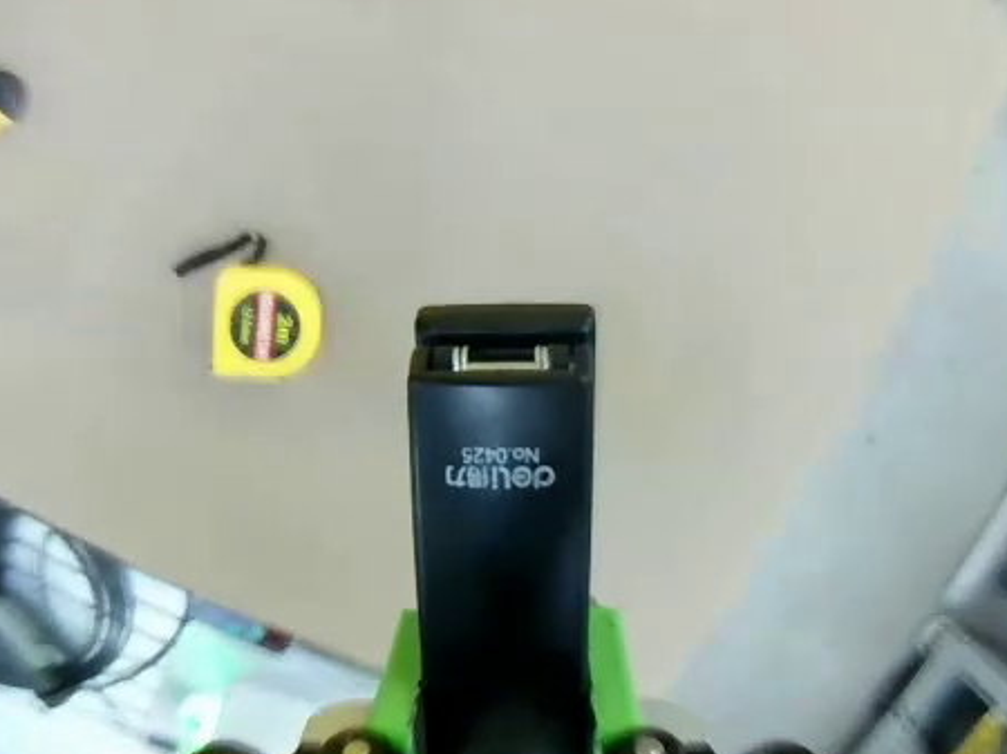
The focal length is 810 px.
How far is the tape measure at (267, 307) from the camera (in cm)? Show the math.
Actual size ~ 6.1 cm
Opposite edges: (267, 265), (267, 379)
Size in the image = 379 - 265 = 114 px
Distance = focal length * actual size / size in the image = 810 * 6.1 / 114 = 43.3 cm
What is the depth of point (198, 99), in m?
0.392
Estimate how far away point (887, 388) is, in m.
1.583
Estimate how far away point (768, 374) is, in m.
0.491
